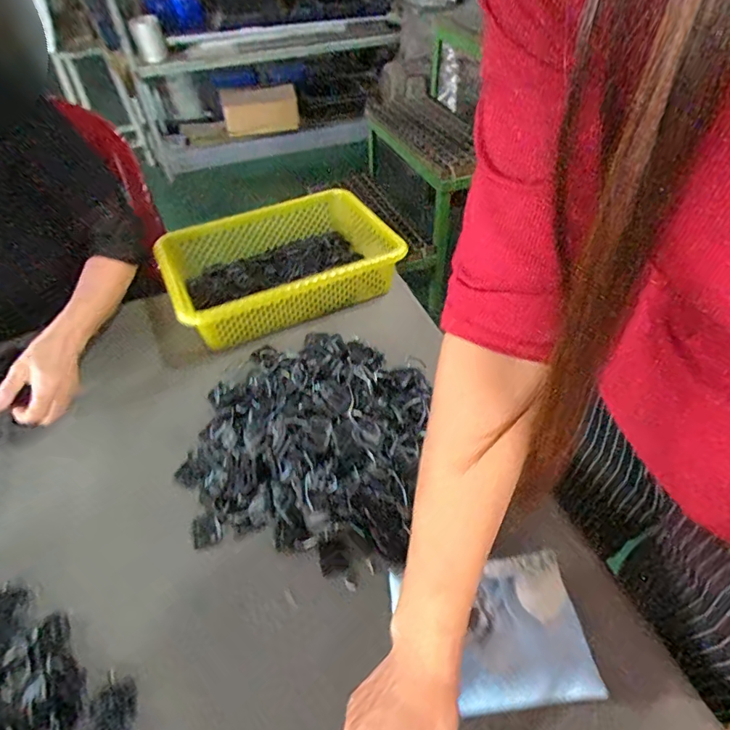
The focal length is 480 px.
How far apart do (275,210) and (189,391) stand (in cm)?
35.7

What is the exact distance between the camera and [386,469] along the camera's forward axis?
0.513 meters

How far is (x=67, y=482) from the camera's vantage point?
63.7 centimetres

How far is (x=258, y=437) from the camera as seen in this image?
1.800 feet

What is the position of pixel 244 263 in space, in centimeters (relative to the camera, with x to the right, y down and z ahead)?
(-21.1, -17.9, 83.8)

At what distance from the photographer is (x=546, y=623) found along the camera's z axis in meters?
0.407

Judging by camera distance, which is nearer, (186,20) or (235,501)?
(235,501)

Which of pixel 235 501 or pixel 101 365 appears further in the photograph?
pixel 101 365

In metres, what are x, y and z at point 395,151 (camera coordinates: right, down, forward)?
(0.122, -0.845, 1.888)

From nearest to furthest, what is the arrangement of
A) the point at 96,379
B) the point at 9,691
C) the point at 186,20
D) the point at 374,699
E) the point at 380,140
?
the point at 374,699 < the point at 9,691 < the point at 96,379 < the point at 380,140 < the point at 186,20

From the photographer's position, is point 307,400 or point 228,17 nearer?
point 307,400

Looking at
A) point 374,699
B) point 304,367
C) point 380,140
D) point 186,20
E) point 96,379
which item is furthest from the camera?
point 186,20

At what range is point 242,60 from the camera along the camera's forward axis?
242.4 cm

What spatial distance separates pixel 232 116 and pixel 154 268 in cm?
209.5

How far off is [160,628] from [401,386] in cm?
36.8

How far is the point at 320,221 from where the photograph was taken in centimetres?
88.6

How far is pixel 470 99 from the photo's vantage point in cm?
207.7

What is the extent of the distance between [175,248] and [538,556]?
2.217 feet

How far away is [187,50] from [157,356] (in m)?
2.228

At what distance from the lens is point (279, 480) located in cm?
52.3

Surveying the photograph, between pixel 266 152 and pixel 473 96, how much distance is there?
1176 millimetres

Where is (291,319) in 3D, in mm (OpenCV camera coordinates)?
(-112, -69, 726)

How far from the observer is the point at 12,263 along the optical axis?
0.605 meters
